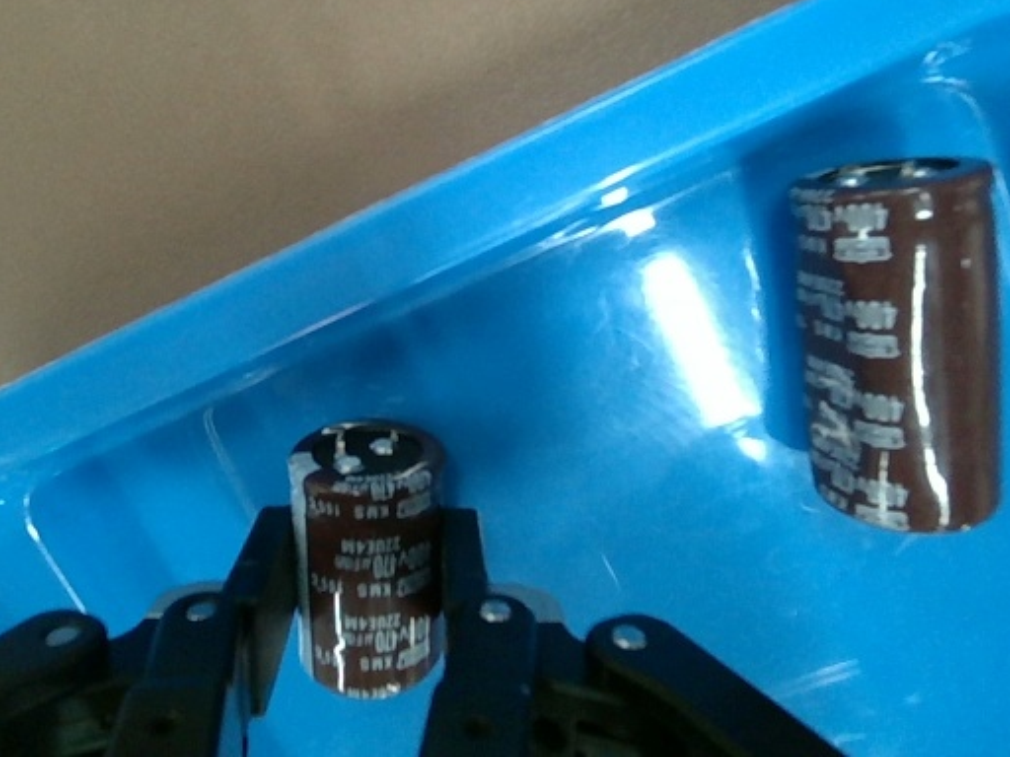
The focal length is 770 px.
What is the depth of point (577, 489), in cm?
16.3
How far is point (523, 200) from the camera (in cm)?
11.9
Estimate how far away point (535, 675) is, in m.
0.105
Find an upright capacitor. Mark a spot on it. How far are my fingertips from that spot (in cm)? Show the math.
Where the fingertips would meet: at (366, 581), depth ≈ 16.4 cm
Upright capacitor: at (365, 558), depth ≈ 13.5 cm
Ahead = object depth - fingertip depth = 13.5 - 16.4 = -2.9 cm
Right of the fingertips ≈ 0.2 cm
Down from the fingertips ≈ -1.5 cm
Straight-line distance = √(ahead² + right² + down²) = √((-2.9)² + 0.2² + (-1.5)²) = 3.3 cm
